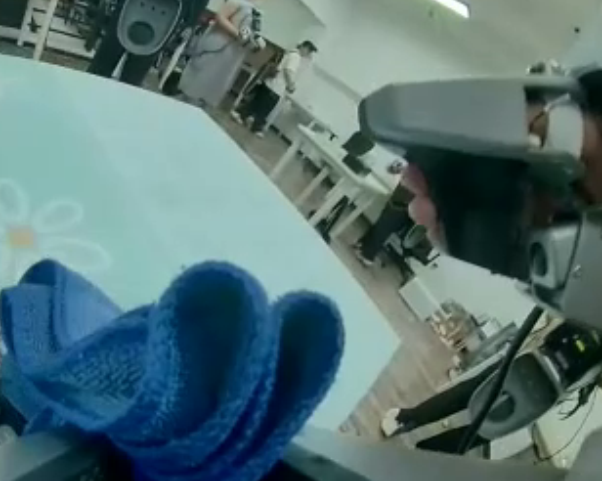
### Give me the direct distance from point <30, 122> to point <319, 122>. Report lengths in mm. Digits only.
5226

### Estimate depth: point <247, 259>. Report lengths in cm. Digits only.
39.8

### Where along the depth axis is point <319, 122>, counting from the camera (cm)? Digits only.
510.7

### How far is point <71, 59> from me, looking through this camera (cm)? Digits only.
221.0

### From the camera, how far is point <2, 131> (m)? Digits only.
0.221

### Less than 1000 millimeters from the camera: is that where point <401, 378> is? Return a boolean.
False

